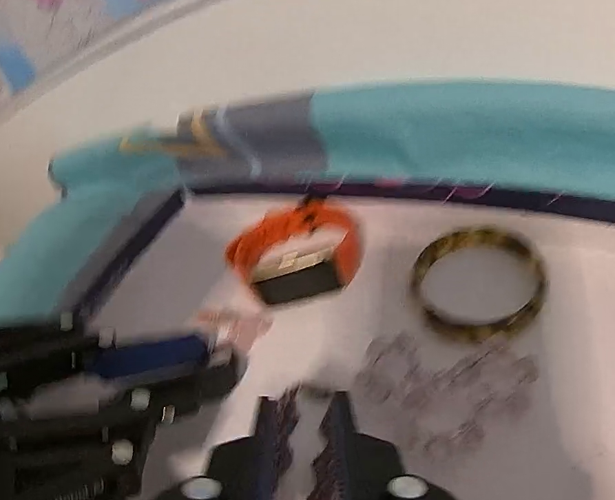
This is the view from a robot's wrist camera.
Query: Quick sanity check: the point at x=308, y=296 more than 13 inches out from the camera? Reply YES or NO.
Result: NO.
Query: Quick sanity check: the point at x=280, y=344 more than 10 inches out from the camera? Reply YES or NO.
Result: NO.
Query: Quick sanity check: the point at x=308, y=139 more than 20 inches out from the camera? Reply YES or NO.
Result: NO.
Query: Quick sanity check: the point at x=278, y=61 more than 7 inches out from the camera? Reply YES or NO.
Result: YES.
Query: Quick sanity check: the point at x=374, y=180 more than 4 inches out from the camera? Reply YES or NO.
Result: YES.
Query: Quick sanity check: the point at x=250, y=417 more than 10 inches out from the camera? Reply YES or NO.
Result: NO.
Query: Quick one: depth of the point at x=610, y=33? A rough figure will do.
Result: The depth is 7 inches.
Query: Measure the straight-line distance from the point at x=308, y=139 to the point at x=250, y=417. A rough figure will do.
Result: approx 8 inches
